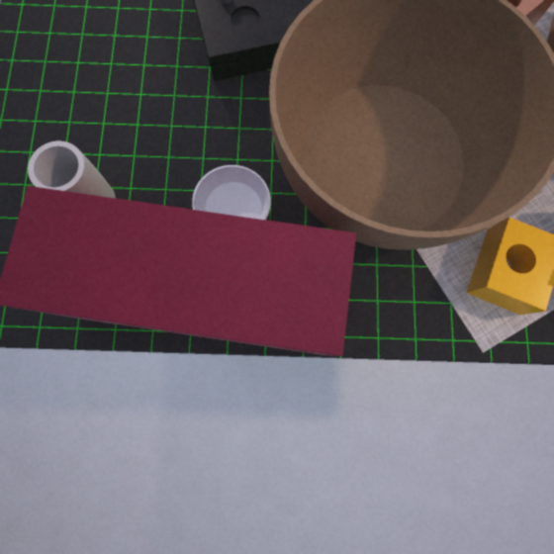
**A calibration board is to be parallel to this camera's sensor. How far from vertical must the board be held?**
79°

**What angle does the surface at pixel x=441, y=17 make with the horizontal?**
82°

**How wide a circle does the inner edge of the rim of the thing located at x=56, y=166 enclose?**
3.1 centimeters

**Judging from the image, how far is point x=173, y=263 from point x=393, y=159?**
22.1 centimeters

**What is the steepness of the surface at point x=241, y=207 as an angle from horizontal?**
0°

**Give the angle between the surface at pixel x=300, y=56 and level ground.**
82°

